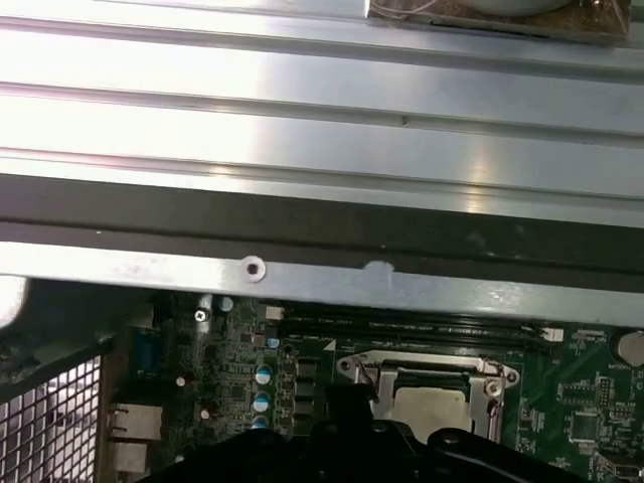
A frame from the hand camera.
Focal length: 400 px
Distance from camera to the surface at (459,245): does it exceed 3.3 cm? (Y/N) Y
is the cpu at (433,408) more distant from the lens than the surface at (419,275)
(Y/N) Y
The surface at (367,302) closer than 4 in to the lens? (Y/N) Y
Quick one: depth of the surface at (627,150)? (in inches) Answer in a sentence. The camera is separated from the surface at (627,150) by 9.8 in.
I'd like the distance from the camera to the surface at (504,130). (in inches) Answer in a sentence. The distance from the camera to the surface at (504,130) is 9.9 in.
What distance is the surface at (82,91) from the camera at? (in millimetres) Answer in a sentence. Seen from the camera, the surface at (82,91) lies at a depth of 241 mm.
